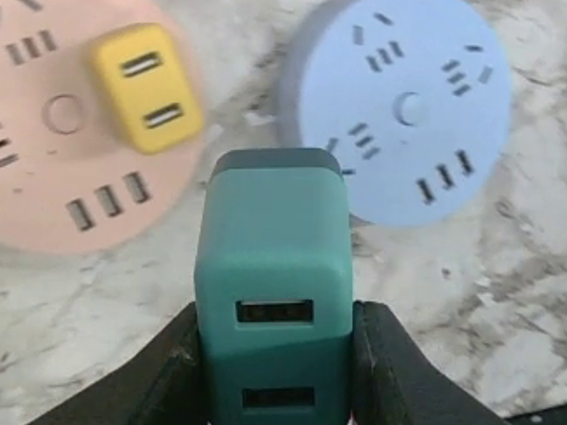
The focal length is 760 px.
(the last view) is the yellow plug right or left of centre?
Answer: left
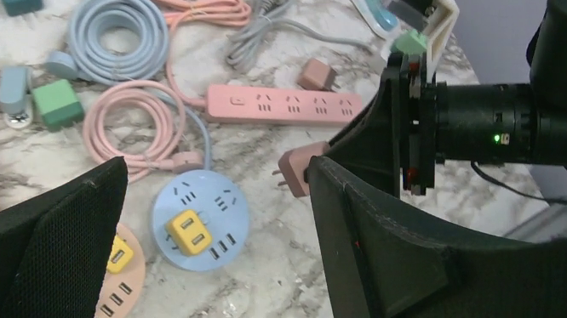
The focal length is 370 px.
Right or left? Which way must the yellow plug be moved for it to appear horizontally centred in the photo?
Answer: right
